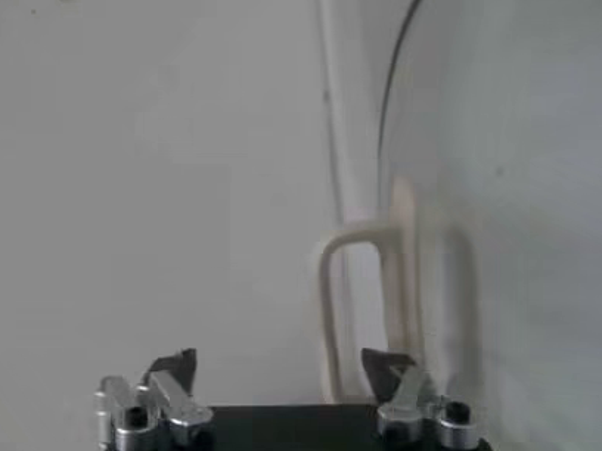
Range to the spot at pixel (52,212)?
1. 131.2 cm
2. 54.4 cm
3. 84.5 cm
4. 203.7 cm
2. 54.4 cm

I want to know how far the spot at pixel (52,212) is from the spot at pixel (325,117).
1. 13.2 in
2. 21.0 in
1. 13.2 in

